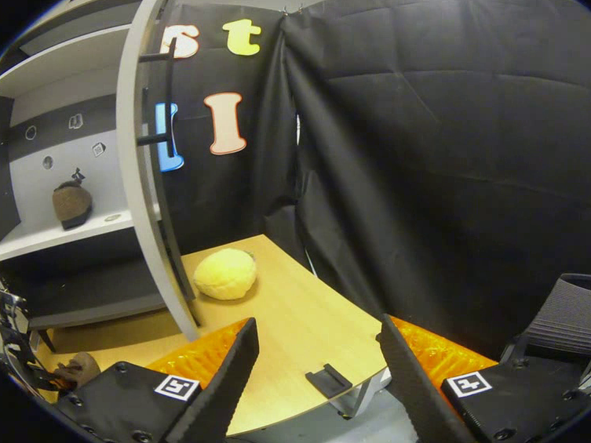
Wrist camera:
- more distant of pixel (322, 372) / pixel (288, 237): pixel (288, 237)
- more distant of pixel (502, 276) / pixel (253, 38): pixel (253, 38)
- more distant of pixel (300, 199) / pixel (512, 211): pixel (300, 199)
- pixel (162, 313) depth from viewpoint (cm): 55.9
- estimated 3D distance, pixel (162, 313) to pixel (300, 199) (cm): 78.1
